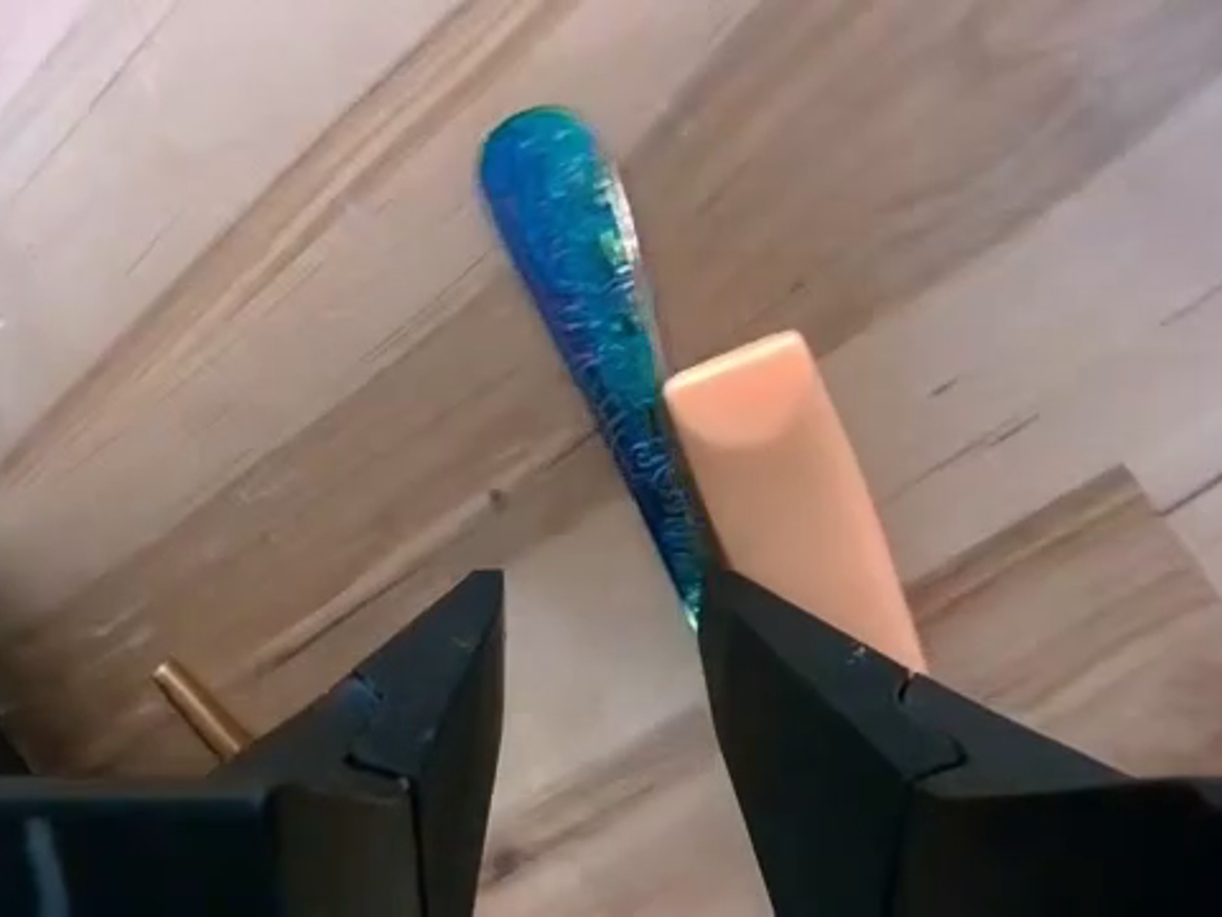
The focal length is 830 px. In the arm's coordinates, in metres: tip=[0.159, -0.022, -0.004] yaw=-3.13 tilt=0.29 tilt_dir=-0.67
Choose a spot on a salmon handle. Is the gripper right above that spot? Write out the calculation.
Salmon handle: pixel (787, 485)
Going straight down, the gripper lands at: (629, 573)
Error right in the image ≈ 0.021 m
Error up in the image ≈ 0.018 m
Image right, in the arm's axes = (cos(yaw), sin(yaw)) = (cos(-3.13), sin(-3.13)) = (-1.000, -0.012)
Image up, in the arm's axes = (-sin(yaw), cos(yaw)) = (0.012, -1.000)
Move = error right * image right + error up * image up = 0.021 * (-1.000, -0.012) + 0.018 * (0.012, -1.000) = (-0.021, -0.018) m
Target = tip + move = (0.159, -0.022) + (-0.021, -0.018) = (0.138, -0.040) m
Distance to move = sqrt((-0.021)^2 + (-0.018)^2) = 0.028 m
Lined up (within 0.02 m)? 0.028 >= 0.02, so no
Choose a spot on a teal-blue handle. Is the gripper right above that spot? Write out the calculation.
Teal-blue handle: pixel (584, 281)
Going straight down, the gripper lands at: (629, 573)
Error right in the image ≈ -0.007 m
Error up in the image ≈ 0.043 m
Image right, in the arm's axes = (cos(yaw), sin(yaw)) = (cos(-3.13), sin(-3.13)) = (-1.000, -0.012)
Image up, in the arm's axes = (-sin(yaw), cos(yaw)) = (0.012, -1.000)
Move = error right * image right + error up * image up = -0.007 * (-1.000, -0.012) + 0.043 * (0.012, -1.000) = (0.008, -0.043) m
Target = tip + move = (0.159, -0.022) + (0.008, -0.043) = (0.167, -0.065) m
Distance to move = sqrt(0.008^2 + (-0.043)^2) = 0.044 m
Lined up (within 0.02 m)? 0.044 >= 0.02, so no
